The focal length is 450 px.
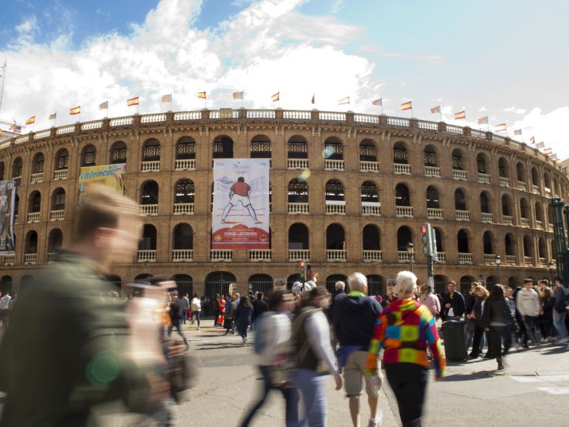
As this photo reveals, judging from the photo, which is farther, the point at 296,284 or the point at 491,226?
the point at 491,226

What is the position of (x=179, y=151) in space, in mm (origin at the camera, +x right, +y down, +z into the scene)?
(-7738, -4529, 32611)

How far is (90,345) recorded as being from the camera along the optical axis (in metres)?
1.58

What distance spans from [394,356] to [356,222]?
27.1m

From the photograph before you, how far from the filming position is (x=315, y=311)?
469 centimetres

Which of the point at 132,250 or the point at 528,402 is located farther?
the point at 528,402

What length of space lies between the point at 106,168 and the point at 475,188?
27197mm

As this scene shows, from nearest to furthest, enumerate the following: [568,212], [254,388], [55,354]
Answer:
[55,354]
[254,388]
[568,212]

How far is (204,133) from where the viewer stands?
1230 inches

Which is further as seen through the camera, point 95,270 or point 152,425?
point 152,425

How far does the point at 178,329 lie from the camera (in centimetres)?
1256

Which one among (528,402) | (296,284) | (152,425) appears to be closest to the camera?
(152,425)

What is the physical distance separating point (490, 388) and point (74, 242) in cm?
772

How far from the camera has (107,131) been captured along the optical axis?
3217cm

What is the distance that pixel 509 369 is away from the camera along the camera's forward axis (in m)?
9.15

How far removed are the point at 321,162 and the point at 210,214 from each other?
8.47 m

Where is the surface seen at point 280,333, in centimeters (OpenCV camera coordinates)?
(-4, 122, 456)

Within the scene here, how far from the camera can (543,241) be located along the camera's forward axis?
1530 inches

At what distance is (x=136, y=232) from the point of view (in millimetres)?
2178

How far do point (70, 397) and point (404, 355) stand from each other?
3.31 metres

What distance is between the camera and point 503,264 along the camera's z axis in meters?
34.1

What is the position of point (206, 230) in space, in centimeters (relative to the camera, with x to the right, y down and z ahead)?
(-527, 112, 2992)

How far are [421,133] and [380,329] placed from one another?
1219 inches
